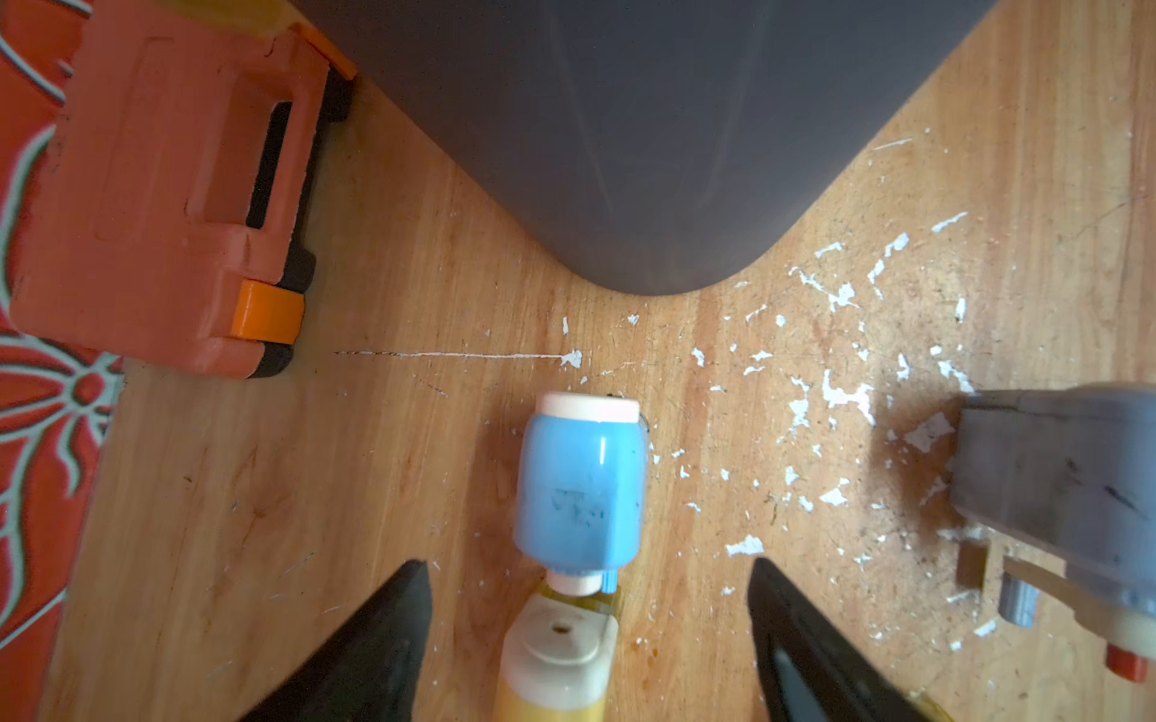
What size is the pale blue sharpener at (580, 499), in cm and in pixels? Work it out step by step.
Real span ≈ 8.0 cm
Edges: (571, 594), (591, 395)
Span in the image = √((591 − 571)² + (594 − 395)²) = 200 px
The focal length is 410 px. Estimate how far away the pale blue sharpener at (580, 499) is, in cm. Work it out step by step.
Depth = focal length × real span ÷ span in the image = 410 × 8.0 ÷ 200 = 16.4 cm
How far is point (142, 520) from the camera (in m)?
0.303
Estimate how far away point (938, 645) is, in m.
0.203
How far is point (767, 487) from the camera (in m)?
0.226
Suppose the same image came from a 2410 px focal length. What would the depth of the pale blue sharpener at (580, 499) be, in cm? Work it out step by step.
Depth = focal length × real span ÷ span in the image = 2410 × 8.0 ÷ 200 = 96.4 cm
